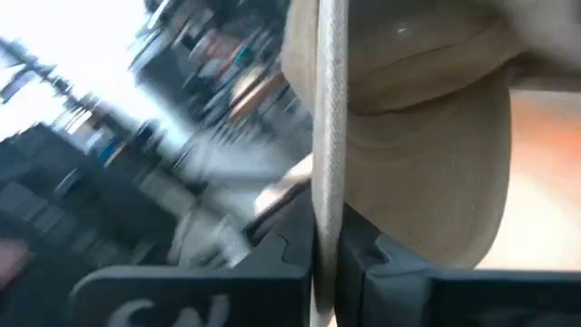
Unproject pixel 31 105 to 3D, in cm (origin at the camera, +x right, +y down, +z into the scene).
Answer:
(-214.8, -47.4, 243.0)

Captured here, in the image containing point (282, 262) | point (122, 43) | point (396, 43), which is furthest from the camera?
point (122, 43)

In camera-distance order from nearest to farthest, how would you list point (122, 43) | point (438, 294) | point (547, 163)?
point (438, 294) < point (547, 163) < point (122, 43)

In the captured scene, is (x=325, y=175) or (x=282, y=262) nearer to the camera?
(x=282, y=262)

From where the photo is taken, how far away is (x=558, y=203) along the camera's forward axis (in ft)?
1.16

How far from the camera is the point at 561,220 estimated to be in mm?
340

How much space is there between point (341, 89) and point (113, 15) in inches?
128.74

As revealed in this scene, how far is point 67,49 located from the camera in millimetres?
2532

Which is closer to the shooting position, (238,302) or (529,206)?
(238,302)

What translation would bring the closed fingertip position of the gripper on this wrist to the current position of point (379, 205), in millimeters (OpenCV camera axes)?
(39, 5, 55)

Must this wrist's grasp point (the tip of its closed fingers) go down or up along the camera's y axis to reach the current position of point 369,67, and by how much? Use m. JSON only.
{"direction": "up", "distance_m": 0.070}

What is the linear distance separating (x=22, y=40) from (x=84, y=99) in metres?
0.69

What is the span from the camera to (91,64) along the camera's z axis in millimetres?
2542

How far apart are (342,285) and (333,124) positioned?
0.04m

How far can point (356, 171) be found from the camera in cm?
16.4

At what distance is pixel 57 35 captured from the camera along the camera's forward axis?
2.53 m

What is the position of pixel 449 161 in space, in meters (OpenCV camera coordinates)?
(0.094, -0.001, 0.172)

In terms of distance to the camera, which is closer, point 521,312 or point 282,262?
point 521,312

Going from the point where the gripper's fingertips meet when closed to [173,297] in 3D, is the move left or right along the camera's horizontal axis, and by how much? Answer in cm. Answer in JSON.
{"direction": "left", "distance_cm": 2.5}

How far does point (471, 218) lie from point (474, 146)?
0.04m

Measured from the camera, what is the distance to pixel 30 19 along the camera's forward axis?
248.8 centimetres

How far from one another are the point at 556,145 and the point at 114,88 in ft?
9.57

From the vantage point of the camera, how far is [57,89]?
246.6cm

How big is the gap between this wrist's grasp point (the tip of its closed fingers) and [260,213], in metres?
0.69

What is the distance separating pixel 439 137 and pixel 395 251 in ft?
0.43

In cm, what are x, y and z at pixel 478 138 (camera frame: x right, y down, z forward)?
(11.4, -1.5, 17.6)

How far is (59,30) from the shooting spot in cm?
253.3
